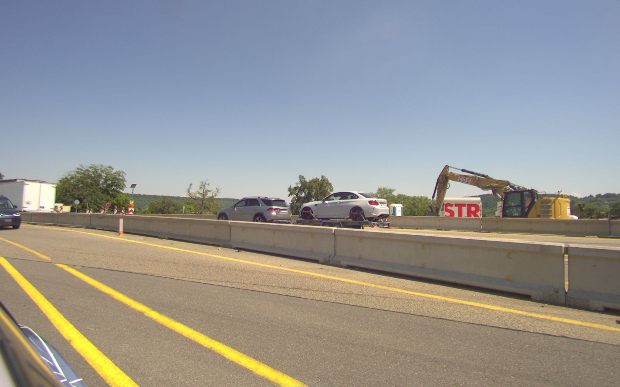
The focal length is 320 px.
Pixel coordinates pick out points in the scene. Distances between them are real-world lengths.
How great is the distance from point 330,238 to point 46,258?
6926 millimetres

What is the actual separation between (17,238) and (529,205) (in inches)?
1024

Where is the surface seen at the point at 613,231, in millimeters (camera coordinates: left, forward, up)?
(-13621, 14254, -1681)

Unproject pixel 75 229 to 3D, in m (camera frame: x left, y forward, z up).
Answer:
(12.57, 17.64, -1.96)

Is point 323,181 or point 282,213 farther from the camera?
point 323,181

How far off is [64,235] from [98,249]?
610 centimetres

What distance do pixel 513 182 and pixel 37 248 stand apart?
2512 cm

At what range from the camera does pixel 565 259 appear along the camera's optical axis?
14.4 feet

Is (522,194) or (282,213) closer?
(282,213)

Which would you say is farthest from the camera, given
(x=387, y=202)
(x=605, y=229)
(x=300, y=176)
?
(x=300, y=176)

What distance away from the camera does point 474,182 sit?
76.3 ft

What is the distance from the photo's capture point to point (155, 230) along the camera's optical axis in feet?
41.9

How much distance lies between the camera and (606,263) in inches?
163

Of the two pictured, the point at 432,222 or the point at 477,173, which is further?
the point at 477,173

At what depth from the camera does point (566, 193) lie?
20137mm

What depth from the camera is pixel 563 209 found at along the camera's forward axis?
18.9 meters

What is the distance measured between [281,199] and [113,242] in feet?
26.1

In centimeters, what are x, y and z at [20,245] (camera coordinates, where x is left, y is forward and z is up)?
(934, 1058, -169)

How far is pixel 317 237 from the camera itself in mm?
7414

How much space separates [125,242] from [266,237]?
588 centimetres

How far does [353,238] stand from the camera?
22.2 ft

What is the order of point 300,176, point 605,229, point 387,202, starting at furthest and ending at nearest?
1. point 300,176
2. point 605,229
3. point 387,202

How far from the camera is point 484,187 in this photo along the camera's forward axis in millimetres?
22709
